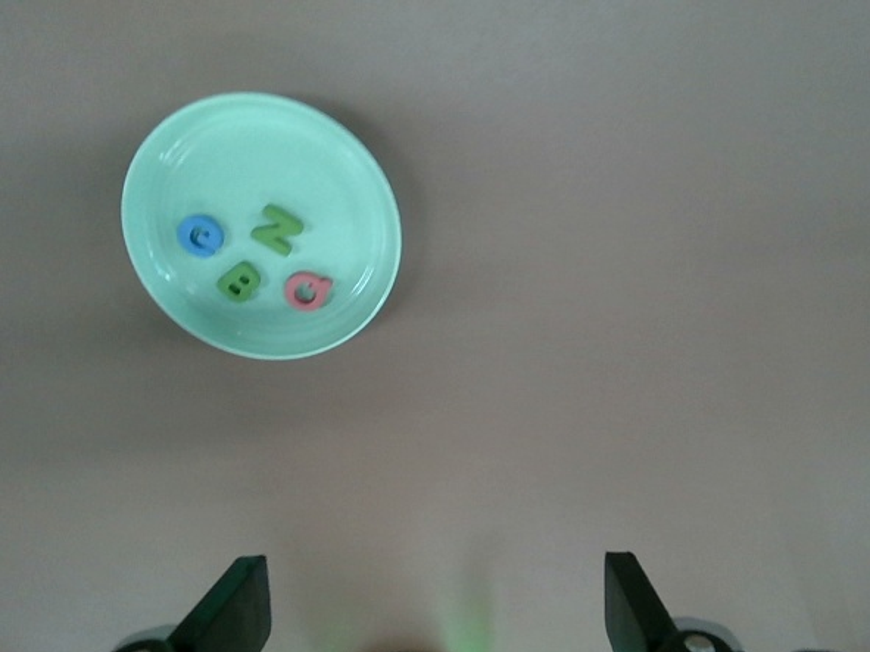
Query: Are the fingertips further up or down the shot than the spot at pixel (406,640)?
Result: Up
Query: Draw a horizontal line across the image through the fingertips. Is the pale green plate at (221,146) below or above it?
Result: Above
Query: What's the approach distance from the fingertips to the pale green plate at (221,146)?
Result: 26.8 centimeters
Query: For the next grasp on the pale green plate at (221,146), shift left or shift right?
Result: Left
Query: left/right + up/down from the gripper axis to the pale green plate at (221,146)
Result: Left 16.9 centimeters, up 18.1 centimeters
